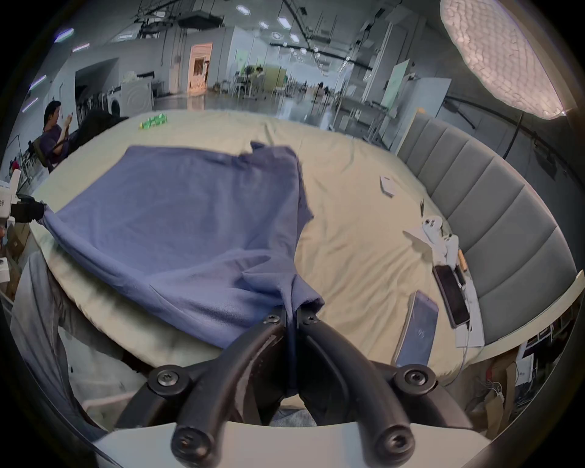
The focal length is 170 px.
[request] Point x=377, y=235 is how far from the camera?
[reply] 0.348m.
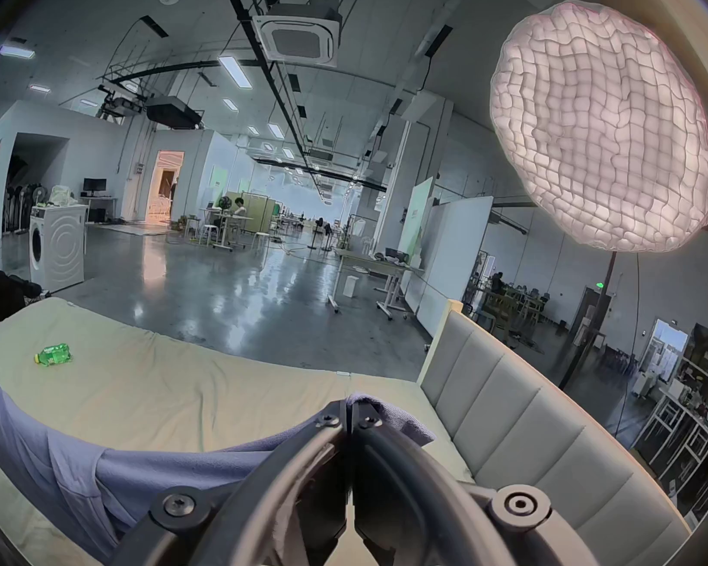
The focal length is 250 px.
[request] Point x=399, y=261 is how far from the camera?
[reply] 3.438m.
